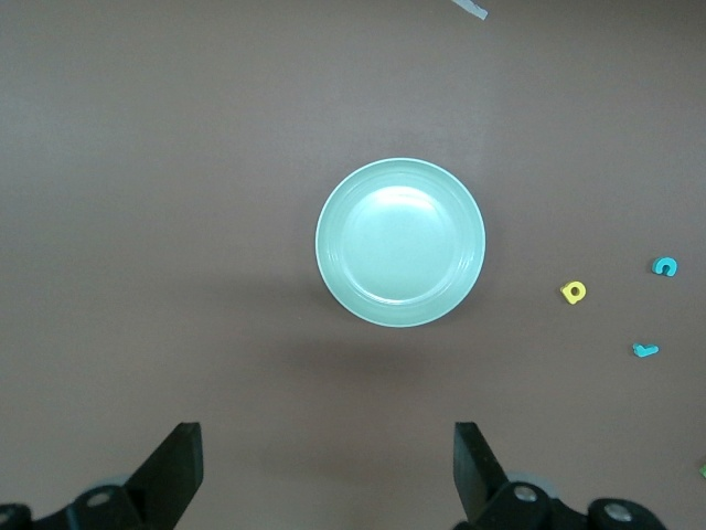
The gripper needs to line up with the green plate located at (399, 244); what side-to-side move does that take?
right: 62 millimetres
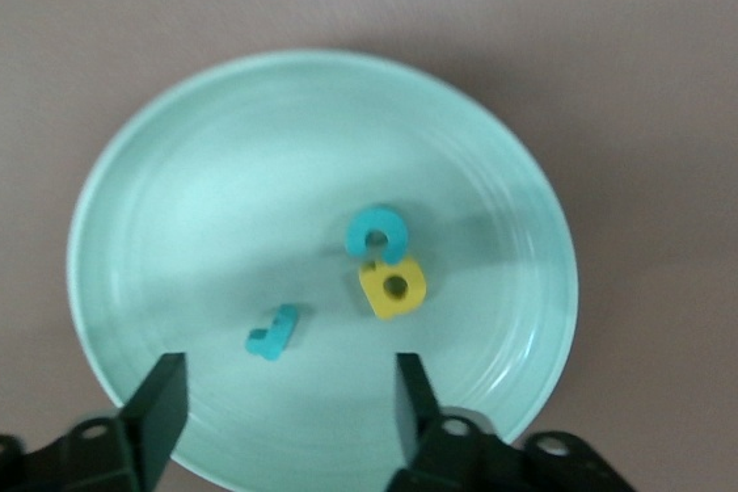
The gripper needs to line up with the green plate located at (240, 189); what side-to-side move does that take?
left: 23 millimetres
